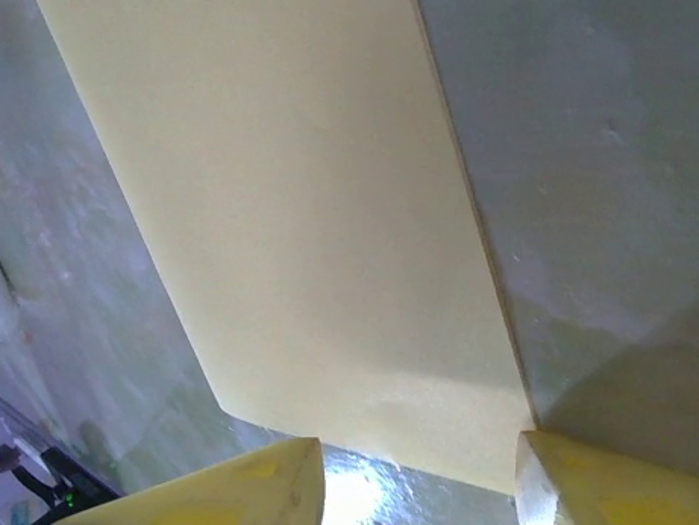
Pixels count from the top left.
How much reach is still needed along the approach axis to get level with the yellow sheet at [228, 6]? 2.8cm
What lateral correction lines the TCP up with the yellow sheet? left: 3.0cm
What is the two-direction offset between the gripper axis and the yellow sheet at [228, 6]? left: 3.0cm, up: 6.6cm
